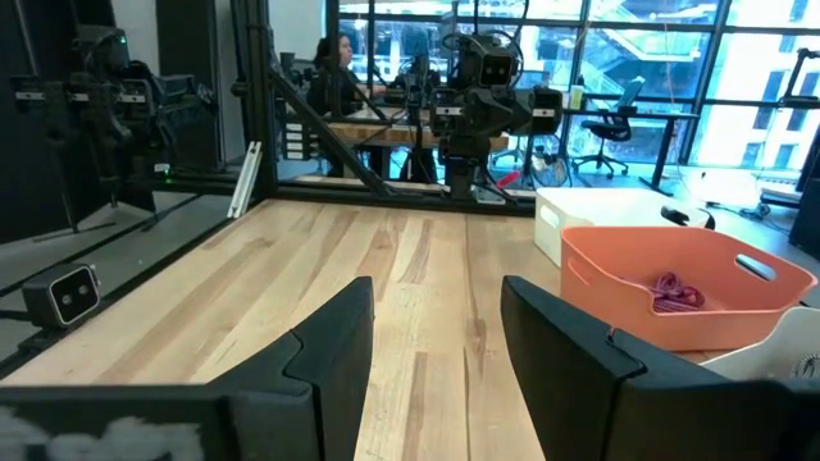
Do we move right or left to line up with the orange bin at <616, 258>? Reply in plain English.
Right, as far as I can tell.

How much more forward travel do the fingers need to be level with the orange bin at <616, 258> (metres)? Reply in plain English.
Looks like 0.348 meters.

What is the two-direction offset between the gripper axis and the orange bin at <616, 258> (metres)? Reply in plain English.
Move the gripper 0.233 meters right and 0.148 meters down.

